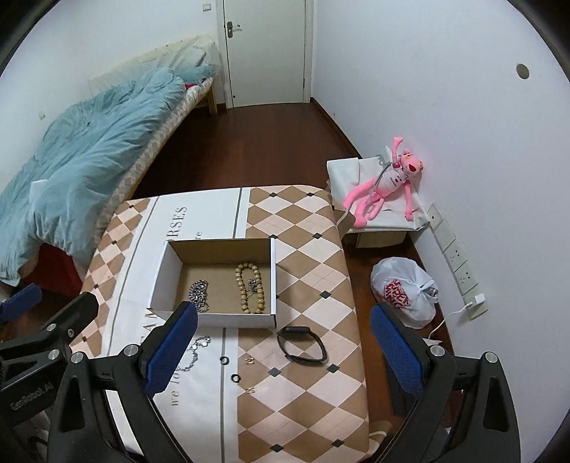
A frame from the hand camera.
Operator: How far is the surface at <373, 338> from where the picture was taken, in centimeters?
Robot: 68.8cm
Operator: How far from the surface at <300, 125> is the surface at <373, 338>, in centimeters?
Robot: 170.9cm
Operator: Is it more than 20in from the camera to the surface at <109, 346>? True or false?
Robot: false
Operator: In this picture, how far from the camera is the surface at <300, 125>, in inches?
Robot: 67.5in
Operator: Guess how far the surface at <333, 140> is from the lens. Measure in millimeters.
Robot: 1549mm
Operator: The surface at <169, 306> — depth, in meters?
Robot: 0.313m
